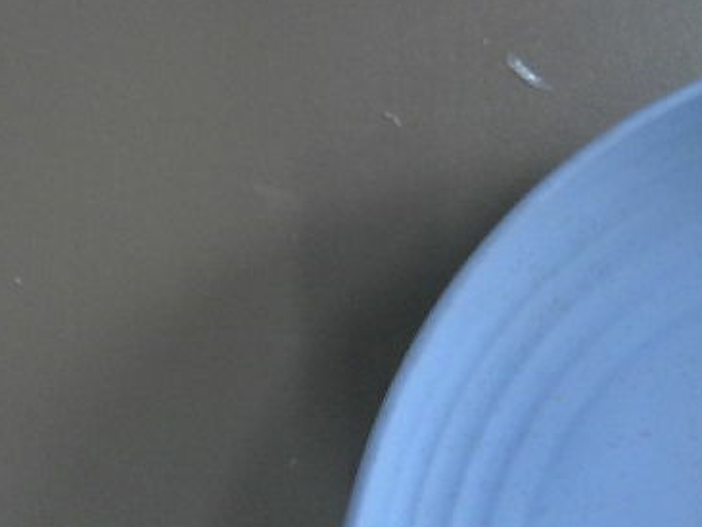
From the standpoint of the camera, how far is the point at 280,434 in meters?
0.178

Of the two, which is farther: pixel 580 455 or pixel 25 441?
pixel 580 455

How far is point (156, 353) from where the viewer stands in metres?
0.171

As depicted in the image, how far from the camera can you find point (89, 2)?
16.3cm

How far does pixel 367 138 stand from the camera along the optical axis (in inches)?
6.97

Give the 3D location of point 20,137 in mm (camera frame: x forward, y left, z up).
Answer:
(162, 62, 24)

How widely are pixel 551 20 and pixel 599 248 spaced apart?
0.155 ft

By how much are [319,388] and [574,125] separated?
0.075 metres

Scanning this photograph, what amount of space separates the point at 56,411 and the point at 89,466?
1.2 centimetres

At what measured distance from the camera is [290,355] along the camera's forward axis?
0.177m

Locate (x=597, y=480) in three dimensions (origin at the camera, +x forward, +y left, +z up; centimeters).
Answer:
(19.1, -5.0, -4.4)

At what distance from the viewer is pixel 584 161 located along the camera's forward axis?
17.4 centimetres

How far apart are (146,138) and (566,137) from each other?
0.280ft

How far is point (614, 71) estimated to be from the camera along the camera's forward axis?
0.616 ft

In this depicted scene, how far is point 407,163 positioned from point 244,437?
63 mm

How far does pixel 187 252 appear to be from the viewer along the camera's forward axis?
0.560ft

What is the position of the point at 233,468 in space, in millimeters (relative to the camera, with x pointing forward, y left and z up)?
(176, 23, -40)

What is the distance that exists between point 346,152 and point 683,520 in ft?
0.342

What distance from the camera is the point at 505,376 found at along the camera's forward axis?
18.0 centimetres
